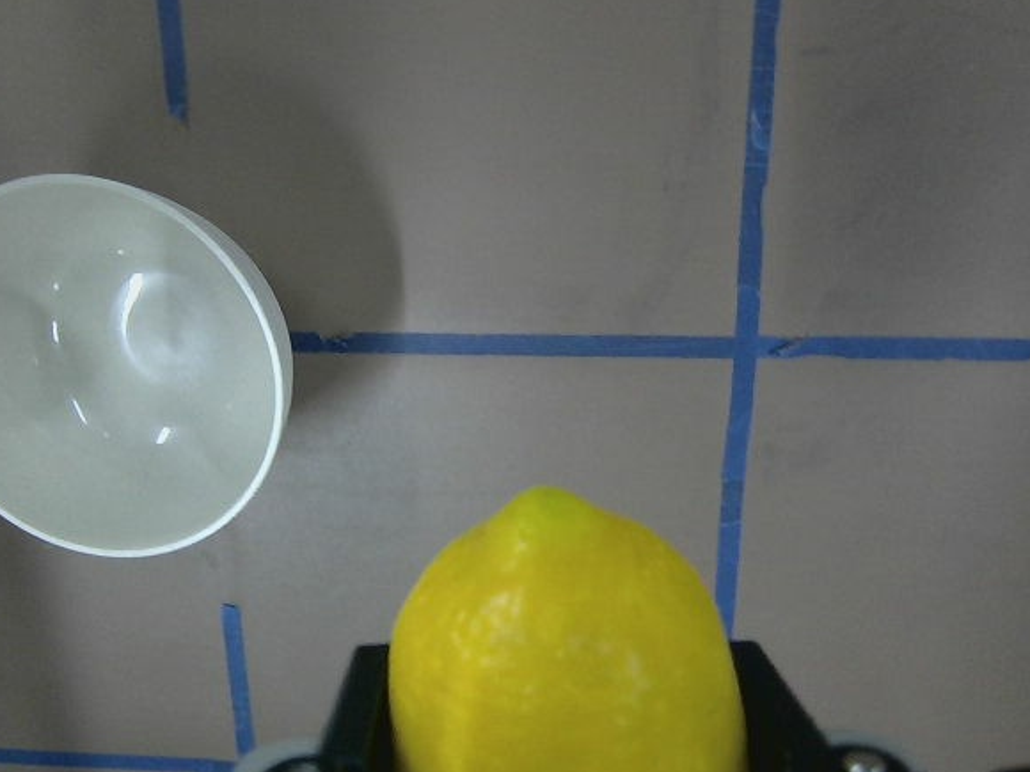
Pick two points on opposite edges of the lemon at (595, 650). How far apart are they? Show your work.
True size ≈ 5.6 cm
Edges: (391, 650), (728, 650)
Apparent size = 728 - 391 = 337 px
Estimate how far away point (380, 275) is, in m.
0.363
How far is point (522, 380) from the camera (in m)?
0.371
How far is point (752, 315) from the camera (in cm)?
35.4
